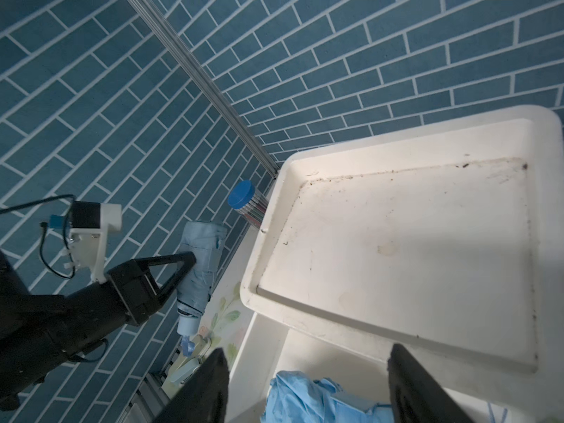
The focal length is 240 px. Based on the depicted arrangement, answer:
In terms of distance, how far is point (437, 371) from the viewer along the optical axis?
13.9cm

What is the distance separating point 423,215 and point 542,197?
8.0cm

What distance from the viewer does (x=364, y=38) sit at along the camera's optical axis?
0.480 m

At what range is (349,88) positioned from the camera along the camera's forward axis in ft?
1.909

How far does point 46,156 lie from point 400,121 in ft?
2.584

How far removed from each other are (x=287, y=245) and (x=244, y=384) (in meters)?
0.154

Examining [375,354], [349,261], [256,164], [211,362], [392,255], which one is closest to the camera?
[211,362]

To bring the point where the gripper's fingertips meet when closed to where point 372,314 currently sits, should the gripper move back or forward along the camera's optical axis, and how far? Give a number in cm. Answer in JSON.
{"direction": "forward", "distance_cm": 9.5}

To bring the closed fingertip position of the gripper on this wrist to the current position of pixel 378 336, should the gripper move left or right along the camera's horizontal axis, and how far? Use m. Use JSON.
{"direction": "right", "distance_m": 0.063}

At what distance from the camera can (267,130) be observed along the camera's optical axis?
2.734 feet

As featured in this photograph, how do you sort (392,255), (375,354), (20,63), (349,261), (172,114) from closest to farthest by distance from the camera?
(375,354) → (392,255) → (349,261) → (20,63) → (172,114)

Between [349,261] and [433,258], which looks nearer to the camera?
[433,258]

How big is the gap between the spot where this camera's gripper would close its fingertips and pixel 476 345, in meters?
0.127

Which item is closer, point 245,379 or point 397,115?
point 245,379

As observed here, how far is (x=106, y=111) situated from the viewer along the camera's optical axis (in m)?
0.605

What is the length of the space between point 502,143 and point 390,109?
41.9cm

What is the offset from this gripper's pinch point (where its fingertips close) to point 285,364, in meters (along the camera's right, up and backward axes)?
(-0.003, -0.136, -0.218)

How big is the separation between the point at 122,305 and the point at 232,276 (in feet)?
1.465

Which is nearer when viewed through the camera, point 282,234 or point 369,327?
point 369,327

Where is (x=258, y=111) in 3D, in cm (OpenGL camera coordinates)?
(-7.1, 29.6, -78.1)

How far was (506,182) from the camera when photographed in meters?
0.187

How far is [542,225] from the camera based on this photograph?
0.465 feet

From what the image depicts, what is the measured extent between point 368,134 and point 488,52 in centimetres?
30.0

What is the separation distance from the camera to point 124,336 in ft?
2.105

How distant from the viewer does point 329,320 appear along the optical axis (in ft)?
0.651

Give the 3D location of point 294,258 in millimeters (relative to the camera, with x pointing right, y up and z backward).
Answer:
(16, -52, -275)

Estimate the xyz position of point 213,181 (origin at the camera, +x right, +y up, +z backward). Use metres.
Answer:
(-0.220, 0.090, -0.806)
